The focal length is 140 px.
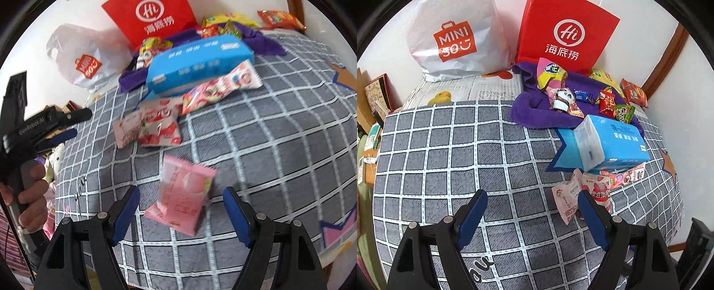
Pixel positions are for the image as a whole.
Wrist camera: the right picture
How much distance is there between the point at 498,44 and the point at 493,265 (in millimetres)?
407

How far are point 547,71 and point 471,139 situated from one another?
0.207 metres

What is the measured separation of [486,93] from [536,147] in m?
0.168

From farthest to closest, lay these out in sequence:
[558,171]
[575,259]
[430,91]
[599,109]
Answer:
[599,109], [430,91], [558,171], [575,259]

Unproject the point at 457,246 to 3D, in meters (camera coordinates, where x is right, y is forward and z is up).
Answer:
(-0.039, 0.051, -0.047)

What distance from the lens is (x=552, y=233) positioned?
0.154m

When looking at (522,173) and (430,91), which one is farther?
(430,91)

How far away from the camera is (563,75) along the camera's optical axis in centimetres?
25.9

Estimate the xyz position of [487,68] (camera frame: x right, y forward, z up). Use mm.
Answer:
(-113, 281, 216)

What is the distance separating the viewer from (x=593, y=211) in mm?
80

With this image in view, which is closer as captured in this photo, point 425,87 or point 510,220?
point 510,220

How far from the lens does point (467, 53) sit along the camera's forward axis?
216 millimetres

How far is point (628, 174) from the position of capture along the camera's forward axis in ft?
0.686

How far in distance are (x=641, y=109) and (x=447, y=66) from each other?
77.3 cm

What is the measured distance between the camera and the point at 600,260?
145 mm

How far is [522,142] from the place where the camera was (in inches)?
8.60

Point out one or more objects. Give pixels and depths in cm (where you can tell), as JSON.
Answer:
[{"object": "white plastic bag", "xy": [455, 42]}, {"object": "blue tissue pack", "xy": [611, 142], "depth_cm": 18.8}, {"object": "panda-print packet", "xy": [564, 100], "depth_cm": 22.0}, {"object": "red packet", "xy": [607, 104], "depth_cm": 29.6}, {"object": "pink-and-yellow pouch", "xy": [550, 75], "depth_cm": 25.1}, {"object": "grey checked blanket", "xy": [451, 160], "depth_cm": 17.4}]

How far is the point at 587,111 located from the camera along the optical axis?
0.301 metres
